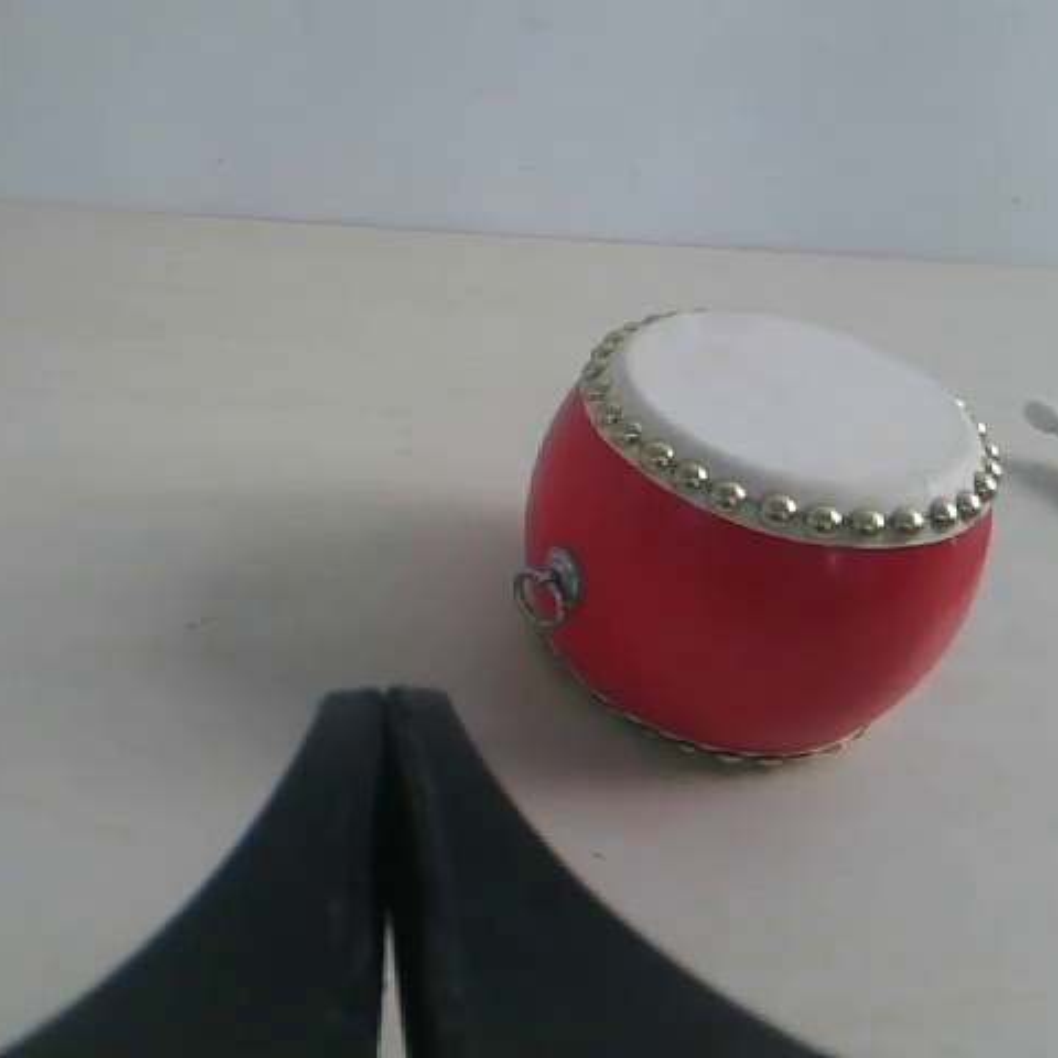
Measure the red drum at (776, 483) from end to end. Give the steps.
True size ≈ 14.2 cm
Opposite edges: (654, 727), (850, 337)
Size in pixels = sqrt((850 - 654)^2 + (727 - 337)^2) = 436 px
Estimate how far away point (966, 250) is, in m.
0.714
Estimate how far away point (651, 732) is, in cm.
35.2
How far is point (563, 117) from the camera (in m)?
0.642
